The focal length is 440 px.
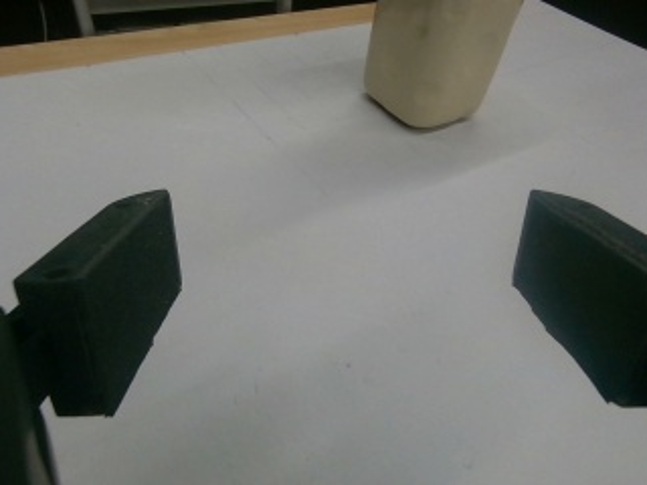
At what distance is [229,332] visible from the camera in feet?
0.653

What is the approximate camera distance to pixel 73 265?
0.069 metres

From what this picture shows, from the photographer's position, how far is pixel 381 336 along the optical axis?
0.207 m

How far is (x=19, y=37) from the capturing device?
55.59 inches

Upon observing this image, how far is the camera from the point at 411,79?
312 millimetres

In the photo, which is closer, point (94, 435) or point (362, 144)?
point (94, 435)

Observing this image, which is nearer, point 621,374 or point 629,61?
point 621,374

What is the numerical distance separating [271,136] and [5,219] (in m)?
0.167

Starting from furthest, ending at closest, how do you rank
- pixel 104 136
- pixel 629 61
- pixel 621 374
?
pixel 629 61 > pixel 104 136 > pixel 621 374

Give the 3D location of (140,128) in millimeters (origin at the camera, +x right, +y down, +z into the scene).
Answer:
(-125, -78, 298)

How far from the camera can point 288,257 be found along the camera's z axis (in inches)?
9.22

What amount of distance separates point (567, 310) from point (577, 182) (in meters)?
0.276

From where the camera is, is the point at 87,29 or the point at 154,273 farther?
the point at 87,29

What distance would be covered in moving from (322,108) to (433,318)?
202mm

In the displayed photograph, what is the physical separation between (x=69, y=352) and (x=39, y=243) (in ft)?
0.600

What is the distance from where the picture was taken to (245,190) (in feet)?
0.876

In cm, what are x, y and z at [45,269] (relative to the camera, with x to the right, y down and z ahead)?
(-4.4, 0.4, 6.8)

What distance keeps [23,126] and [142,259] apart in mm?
267

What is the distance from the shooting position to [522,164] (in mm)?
327

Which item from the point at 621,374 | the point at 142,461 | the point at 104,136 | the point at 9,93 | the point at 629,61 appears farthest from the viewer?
the point at 629,61

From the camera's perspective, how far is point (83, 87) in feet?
1.070

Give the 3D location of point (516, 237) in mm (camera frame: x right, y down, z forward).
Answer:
(119, -3, 269)

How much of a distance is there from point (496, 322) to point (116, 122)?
0.273 m
